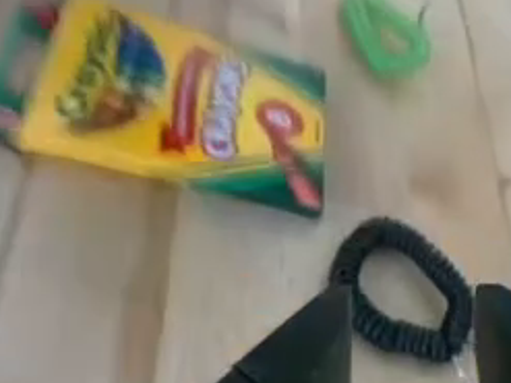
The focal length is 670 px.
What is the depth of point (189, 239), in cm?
21.0
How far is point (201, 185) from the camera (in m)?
0.220
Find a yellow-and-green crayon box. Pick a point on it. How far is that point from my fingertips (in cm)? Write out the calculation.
Where the fingertips would meet: pixel (419, 310), depth ≈ 11.0 cm
Yellow-and-green crayon box: pixel (160, 104), depth ≈ 22.3 cm
Forward = object depth - fingertip depth = 22.3 - 11.0 = 11.3 cm
Right of the fingertips ≈ -7.6 cm
Down from the fingertips ≈ -4.8 cm
Straight-line distance = √(forward² + right² + down²) = √(11.3² + (-7.6)² + (-4.8)²) = 14.4 cm
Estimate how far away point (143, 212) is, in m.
0.209
